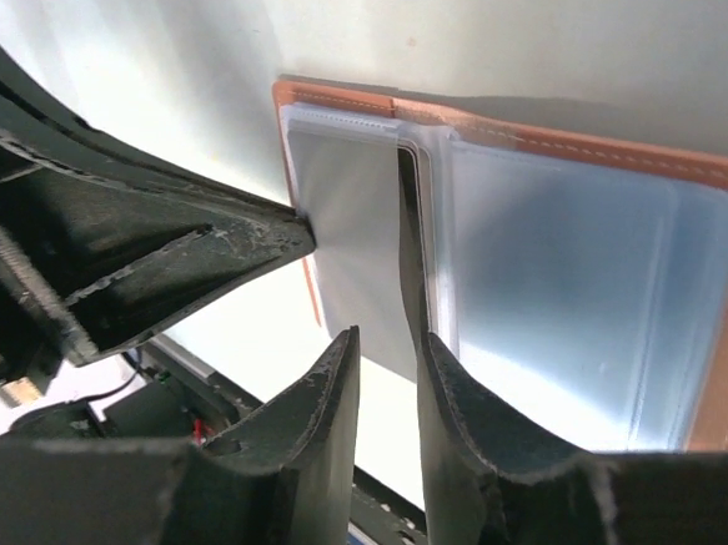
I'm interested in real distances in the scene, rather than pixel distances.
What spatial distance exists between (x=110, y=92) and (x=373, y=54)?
23.2 centimetres

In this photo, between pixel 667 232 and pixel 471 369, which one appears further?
pixel 471 369

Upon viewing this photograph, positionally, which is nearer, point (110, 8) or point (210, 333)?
point (110, 8)

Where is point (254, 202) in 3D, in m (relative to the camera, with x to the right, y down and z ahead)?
(-0.037, -0.023, 0.183)

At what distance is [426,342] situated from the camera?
0.432ft

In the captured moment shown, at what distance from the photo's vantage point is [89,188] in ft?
0.53

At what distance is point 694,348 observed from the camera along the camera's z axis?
109 mm

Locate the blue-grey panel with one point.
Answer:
(558, 279)

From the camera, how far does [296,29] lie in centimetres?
17.0

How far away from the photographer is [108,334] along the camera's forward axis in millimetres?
177

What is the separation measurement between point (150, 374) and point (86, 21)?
0.32 m

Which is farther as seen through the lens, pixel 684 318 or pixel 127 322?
pixel 127 322

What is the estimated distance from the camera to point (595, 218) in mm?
115

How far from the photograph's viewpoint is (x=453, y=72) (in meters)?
0.13

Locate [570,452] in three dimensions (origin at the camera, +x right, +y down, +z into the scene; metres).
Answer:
(0.027, 0.024, 0.070)

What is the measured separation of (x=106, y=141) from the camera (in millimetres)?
176

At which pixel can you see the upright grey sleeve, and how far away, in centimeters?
[351, 232], 18.1 centimeters

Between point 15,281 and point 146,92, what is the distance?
153 mm

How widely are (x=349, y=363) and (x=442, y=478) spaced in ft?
0.13
